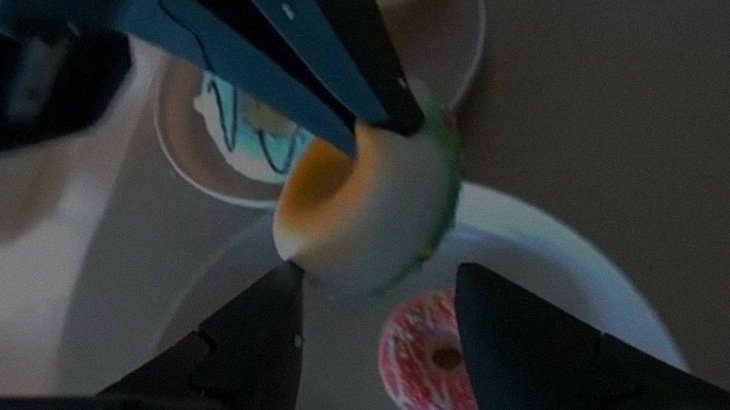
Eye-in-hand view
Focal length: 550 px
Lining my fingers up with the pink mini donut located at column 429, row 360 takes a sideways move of 22 mm to the right.
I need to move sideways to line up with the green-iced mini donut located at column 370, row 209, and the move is 5 mm to the left.
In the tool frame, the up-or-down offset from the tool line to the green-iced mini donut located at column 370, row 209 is 20 mm up.
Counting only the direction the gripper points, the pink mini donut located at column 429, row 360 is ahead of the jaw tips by 66 mm.
